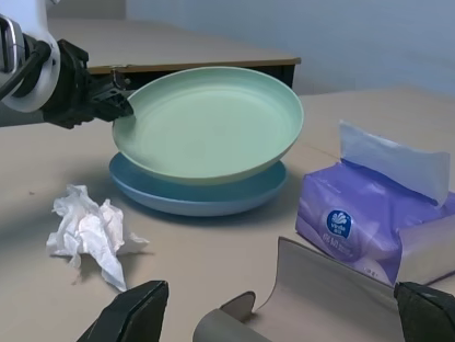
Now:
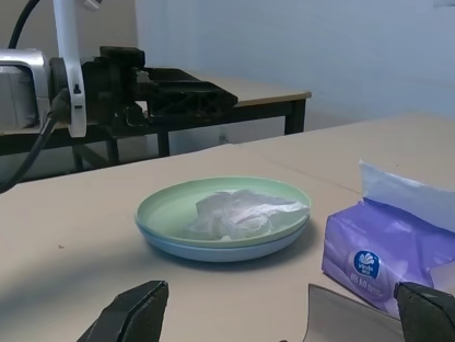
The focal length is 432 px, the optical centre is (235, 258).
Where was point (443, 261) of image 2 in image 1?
[413, 223]
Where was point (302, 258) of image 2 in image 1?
[275, 212]
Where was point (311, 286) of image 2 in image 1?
[281, 239]
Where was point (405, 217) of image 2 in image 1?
[380, 179]
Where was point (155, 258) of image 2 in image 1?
[129, 209]
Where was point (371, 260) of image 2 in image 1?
[343, 219]
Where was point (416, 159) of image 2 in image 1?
[398, 130]
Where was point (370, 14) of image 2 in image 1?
out of view
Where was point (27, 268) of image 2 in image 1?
out of view
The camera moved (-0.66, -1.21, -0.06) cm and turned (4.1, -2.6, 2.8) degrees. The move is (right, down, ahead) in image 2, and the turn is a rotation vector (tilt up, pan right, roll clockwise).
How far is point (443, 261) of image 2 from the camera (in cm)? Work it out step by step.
Match in image 1: (413, 223)
Lens distortion: small
With the camera's turn undone = (413, 223) rotated by (-4.1, 2.6, -2.8) degrees = (434, 244)
Shift in y = 244 - 261 = -17 px
Pixels from centre = 244 - 258 = -14 px
Depth = (focal length × move down - pixels from centre × move ahead) / shift = (432 × (-1.21) - (-14) × (-0.06)) / (-17) = (-522.72 - 0.84) / (-17) = -523.56 / (-17) = 30.8 cm
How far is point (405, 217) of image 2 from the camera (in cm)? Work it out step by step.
Match in image 1: (380, 179)
Lens distortion: small
With the camera's turn undone = (380, 179) rotated by (-4.1, 2.6, -2.8) degrees = (397, 202)
Shift in y = 202 - 217 = -15 px
Pixels from centre = 202 - 258 = -56 px
Depth = (focal length × move down - pixels from centre × move ahead) / shift = (432 × (-1.21) - (-56) × (-0.06)) / (-15) = (-522.72 - 3.36) / (-15) = -526.08 / (-15) = 35.1 cm
